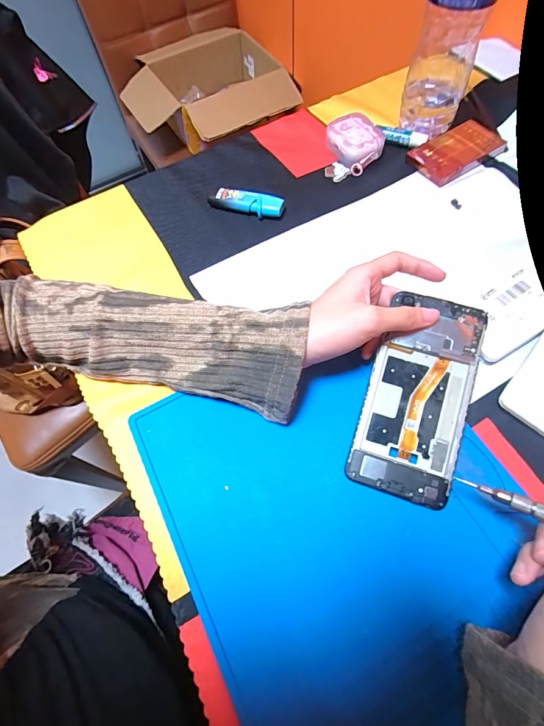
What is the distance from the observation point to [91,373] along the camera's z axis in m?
0.293

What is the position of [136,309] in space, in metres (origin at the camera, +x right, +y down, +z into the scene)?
(-0.103, -0.041, 0.270)

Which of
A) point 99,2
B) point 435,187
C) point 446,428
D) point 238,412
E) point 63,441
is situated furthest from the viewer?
point 99,2

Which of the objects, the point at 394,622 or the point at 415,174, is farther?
the point at 415,174

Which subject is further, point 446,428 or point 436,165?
point 436,165

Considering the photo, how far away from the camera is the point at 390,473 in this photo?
0.247 metres

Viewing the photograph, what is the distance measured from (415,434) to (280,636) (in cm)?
15.7

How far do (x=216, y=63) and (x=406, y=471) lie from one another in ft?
3.923

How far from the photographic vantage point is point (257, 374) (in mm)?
260

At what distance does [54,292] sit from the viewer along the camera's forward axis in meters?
0.278

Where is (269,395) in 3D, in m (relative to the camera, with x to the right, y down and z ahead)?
(-0.002, 0.023, 0.254)

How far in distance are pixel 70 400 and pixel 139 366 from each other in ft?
1.334

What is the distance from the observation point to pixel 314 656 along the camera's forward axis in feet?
0.699

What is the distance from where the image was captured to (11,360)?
292mm

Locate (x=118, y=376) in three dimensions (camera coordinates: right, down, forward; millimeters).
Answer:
(-127, 11, 292)

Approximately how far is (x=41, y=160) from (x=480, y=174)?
0.729m

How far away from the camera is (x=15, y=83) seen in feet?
1.956

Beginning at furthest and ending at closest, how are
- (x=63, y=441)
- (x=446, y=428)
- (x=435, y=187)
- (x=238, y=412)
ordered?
(x=63, y=441)
(x=435, y=187)
(x=238, y=412)
(x=446, y=428)

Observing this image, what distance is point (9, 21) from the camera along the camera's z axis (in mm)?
613

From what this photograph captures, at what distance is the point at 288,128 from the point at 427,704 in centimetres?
54.9

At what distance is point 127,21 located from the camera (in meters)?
0.967

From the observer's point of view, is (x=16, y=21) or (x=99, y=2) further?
(x=99, y=2)

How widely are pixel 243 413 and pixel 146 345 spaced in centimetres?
9.3
